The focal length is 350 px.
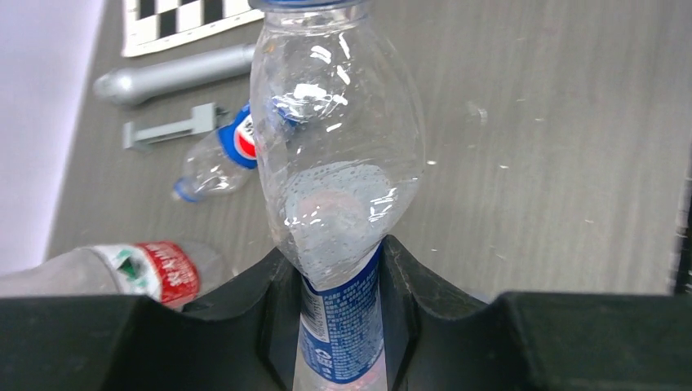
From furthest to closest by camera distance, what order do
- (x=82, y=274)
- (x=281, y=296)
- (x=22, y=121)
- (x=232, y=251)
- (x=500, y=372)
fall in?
(x=22, y=121) → (x=232, y=251) → (x=82, y=274) → (x=281, y=296) → (x=500, y=372)

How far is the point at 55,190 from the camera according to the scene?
51.0 cm

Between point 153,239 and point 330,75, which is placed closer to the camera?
point 330,75

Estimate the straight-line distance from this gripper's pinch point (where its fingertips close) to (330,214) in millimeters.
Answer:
46

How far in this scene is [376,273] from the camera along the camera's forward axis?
0.408ft

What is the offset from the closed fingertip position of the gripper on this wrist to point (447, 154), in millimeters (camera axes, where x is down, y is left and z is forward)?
(-57, -97, 176)

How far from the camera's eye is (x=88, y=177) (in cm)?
48.5

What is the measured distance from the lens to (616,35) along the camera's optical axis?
0.290 meters

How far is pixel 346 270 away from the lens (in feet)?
0.369

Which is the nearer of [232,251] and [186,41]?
[232,251]

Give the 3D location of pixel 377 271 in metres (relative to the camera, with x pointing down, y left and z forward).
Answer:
(0.027, -0.011, 0.126)

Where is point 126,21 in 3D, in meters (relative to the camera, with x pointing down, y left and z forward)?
(-0.246, 0.308, 0.491)

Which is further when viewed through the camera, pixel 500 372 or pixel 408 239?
pixel 408 239

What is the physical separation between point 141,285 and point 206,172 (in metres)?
0.127

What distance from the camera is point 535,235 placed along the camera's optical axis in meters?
0.295

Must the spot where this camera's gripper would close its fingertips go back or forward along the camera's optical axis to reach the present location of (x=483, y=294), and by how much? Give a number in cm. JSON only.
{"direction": "forward", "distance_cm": 15.4}

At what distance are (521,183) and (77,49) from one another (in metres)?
0.620

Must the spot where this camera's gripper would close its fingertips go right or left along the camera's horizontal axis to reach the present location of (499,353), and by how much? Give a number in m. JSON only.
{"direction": "right", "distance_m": 0.021}

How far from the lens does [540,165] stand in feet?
0.981

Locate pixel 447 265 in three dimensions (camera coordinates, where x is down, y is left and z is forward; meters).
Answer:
(0.062, -0.091, 0.316)

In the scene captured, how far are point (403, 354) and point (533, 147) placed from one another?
0.910 ft

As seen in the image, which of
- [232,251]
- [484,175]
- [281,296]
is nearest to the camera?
[281,296]

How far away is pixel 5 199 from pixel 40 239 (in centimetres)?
7.5

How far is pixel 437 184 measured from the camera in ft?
1.070

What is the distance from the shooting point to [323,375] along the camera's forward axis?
0.437 feet

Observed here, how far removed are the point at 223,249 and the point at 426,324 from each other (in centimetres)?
37.0

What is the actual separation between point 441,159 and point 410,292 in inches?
10.27
